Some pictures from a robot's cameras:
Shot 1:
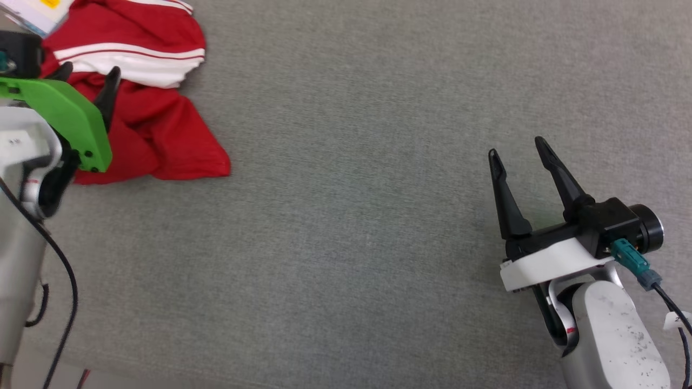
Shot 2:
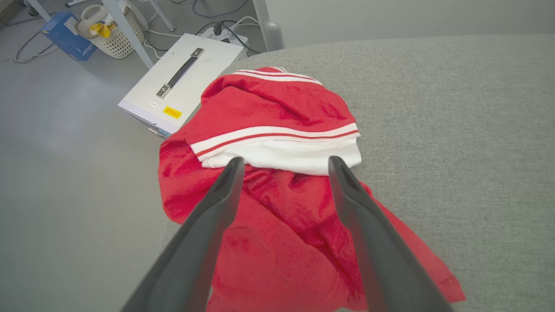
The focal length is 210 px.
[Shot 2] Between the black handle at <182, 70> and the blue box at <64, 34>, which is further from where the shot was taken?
the blue box
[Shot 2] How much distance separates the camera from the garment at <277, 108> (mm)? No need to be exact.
201 millimeters
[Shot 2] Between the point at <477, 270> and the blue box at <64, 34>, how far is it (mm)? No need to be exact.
1389 millimeters
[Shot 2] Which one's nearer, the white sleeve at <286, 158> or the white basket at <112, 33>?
the white sleeve
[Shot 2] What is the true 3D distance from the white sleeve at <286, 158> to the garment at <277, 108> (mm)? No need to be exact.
58 millimeters
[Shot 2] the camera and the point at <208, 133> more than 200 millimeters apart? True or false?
false
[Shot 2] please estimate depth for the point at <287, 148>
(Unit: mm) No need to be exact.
171 millimeters
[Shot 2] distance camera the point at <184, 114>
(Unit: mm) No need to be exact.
508 millimeters
